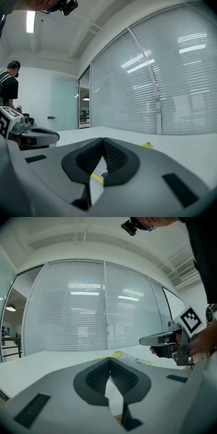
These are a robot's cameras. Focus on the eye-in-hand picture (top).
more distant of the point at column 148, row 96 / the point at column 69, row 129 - The point at column 69, row 129.
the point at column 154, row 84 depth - 17.9 inches.
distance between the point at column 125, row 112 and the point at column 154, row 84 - 14.9 inches.
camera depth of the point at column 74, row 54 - 64.8 inches.
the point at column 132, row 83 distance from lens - 24.1 inches.
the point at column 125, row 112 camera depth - 26.7 inches.
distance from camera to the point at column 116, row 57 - 29.8 inches.
